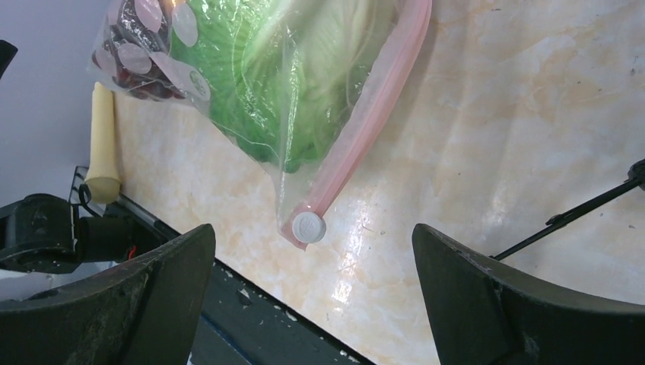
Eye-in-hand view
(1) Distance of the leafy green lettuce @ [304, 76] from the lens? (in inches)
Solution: approx. 7.4 inches
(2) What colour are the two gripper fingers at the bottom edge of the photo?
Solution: Black
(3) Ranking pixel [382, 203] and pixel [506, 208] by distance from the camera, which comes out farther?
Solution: pixel [382, 203]
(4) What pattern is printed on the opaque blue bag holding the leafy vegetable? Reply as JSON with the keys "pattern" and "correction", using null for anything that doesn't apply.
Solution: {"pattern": null, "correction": "The bag around the leafy vegetable is clear and see-through, not opaque blue."}
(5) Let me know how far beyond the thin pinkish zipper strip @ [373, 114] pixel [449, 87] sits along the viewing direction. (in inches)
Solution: approx. 1.7 inches
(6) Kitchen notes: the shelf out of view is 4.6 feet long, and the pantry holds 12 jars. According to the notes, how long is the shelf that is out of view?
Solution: The shelf is 4.6 feet long.
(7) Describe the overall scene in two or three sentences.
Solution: A clear plastic bag with a leafy green vegetable inside lies on a pale, marbled surface, with a pinkish strip along one edge. Dark red shapes with pale round patches show at the upper left. Black gripper fingers reach in from the bottom, and other black equipment is visible at the left and right.
